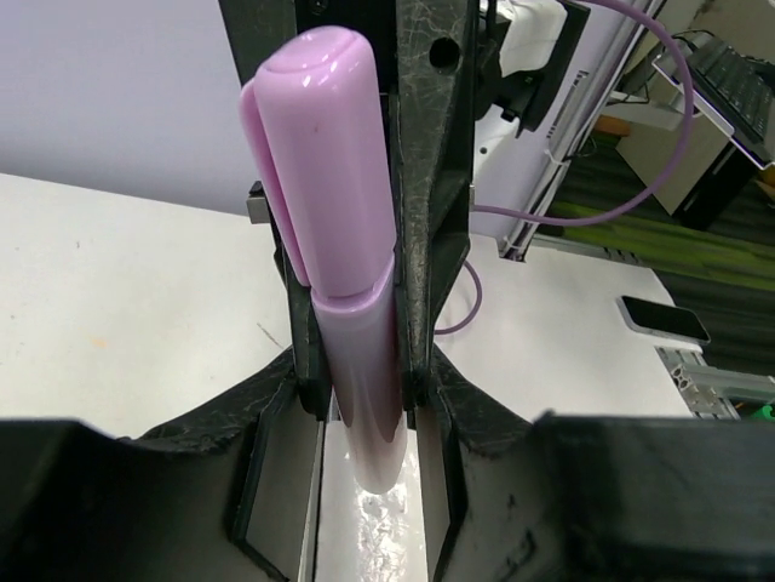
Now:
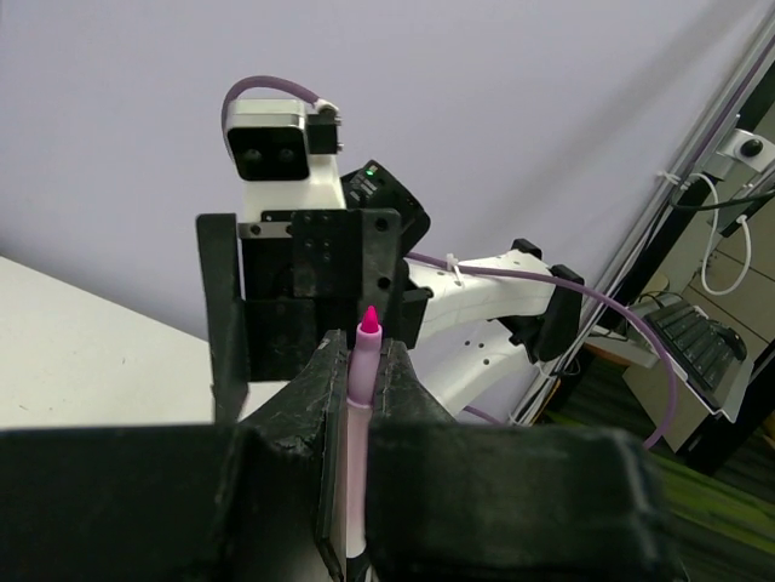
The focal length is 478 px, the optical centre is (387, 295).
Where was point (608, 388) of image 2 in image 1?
[602, 163]
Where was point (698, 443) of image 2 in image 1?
[694, 201]
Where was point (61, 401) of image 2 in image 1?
[22, 307]
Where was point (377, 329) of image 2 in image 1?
moved
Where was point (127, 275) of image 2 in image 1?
[46, 144]
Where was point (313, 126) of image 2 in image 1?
moved
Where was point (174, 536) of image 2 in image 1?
on the gripper
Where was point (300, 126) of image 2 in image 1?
moved
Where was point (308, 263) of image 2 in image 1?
moved
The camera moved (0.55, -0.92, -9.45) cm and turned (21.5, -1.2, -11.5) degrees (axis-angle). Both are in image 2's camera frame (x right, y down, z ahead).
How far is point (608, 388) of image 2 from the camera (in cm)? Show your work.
In image 1: (602, 163)
Lens distortion: small
Without the rotation = (602, 163) rotated by (-21.5, 1.2, 11.5) degrees = (615, 390)
Disparity in x = 615 - 608 = 7 px, too small to triangulate
Depth by eye ≈ 357.8 cm
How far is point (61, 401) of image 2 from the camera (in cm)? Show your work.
In image 1: (22, 307)
Lens distortion: small
Without the rotation = (22, 307) rotated by (-21.5, 1.2, 11.5) degrees = (6, 415)
Disparity in x = 6 - 61 = -55 px
Pixels from centre = 6 - 387 = -381 px
Depth = (focal length × move right - pixels from centre × move ahead) / disparity = (478 × 0.55 - (-381) × (-9.45)) / (-55) = (262.9 - 3600.45) / (-55) = -3337.55 / (-55) = 60.7 cm
